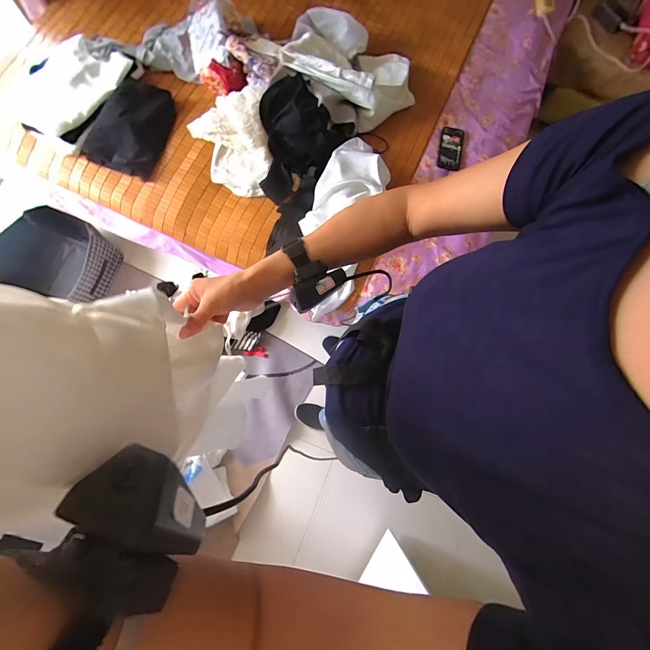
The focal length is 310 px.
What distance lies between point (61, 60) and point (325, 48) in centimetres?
85.8

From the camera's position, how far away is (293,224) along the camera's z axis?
1.012 meters

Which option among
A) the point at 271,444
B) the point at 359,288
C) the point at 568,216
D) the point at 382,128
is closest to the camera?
the point at 568,216

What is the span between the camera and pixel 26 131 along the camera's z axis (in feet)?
3.302

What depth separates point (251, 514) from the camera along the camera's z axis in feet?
4.074

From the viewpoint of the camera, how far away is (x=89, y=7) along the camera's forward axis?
111.6 centimetres

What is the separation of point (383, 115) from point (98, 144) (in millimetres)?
939

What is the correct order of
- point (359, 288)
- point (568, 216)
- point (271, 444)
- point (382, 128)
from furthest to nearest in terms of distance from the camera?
point (271, 444)
point (382, 128)
point (359, 288)
point (568, 216)

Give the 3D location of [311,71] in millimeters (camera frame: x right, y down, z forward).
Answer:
(-42, -808, 995)

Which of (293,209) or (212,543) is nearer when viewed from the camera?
(293,209)

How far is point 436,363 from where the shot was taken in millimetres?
249

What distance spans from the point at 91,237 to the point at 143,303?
1.468 meters

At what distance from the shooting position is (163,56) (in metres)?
1.085

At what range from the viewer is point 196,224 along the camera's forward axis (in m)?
1.035

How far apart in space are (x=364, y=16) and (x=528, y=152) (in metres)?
1.559

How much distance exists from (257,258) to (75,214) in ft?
2.640

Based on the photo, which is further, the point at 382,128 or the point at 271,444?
the point at 271,444

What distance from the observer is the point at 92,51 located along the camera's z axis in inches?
39.61

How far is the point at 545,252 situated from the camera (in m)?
0.212

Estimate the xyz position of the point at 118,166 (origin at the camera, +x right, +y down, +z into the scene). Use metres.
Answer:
(-0.660, -0.507, 0.998)

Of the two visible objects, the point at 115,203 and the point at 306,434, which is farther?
the point at 306,434

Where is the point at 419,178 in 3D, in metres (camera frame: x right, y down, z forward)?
(0.339, -0.530, 1.126)

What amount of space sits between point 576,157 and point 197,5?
4.889 feet
